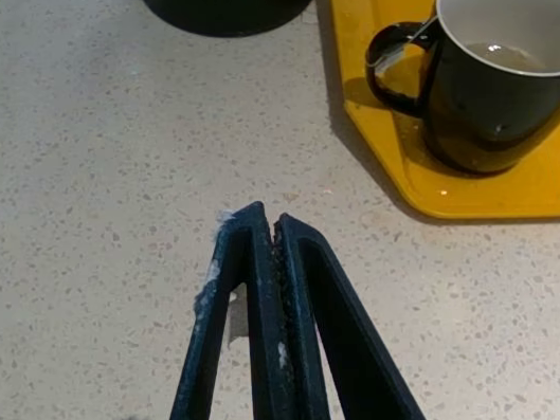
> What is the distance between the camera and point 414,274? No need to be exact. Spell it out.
Thirty-eight centimetres
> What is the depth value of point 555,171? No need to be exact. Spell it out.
Forty-three centimetres
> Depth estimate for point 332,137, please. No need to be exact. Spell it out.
Forty-four centimetres
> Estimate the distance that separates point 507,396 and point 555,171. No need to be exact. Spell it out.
Fifteen centimetres
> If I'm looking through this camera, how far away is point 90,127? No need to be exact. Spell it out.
Forty-three centimetres
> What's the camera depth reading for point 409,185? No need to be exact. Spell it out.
Forty centimetres
